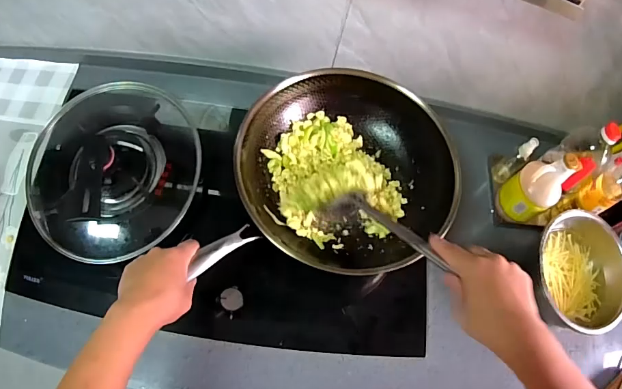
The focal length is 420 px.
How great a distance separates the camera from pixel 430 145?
0.633m

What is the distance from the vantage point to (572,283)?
2.249ft

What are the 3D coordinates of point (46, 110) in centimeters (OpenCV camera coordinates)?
(-55.2, -16.7, 73.6)

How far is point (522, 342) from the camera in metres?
0.327

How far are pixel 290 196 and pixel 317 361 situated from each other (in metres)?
0.263

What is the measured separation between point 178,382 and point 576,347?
732 millimetres

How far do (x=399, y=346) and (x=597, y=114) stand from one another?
2.251ft

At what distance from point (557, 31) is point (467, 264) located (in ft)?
1.599

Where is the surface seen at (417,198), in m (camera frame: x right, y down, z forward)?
(0.168, 0.007, 0.654)

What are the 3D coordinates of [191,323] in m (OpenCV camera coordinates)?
(-0.216, 0.228, 0.702)

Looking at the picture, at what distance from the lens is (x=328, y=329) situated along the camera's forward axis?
656 millimetres

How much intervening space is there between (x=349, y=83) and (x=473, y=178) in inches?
13.42

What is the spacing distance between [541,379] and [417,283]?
359 millimetres

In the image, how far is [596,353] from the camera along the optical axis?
67.8 centimetres

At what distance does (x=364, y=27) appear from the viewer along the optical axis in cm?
67.1

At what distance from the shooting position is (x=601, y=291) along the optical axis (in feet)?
2.225

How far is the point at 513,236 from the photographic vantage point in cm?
81.1

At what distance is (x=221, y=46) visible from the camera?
0.754m
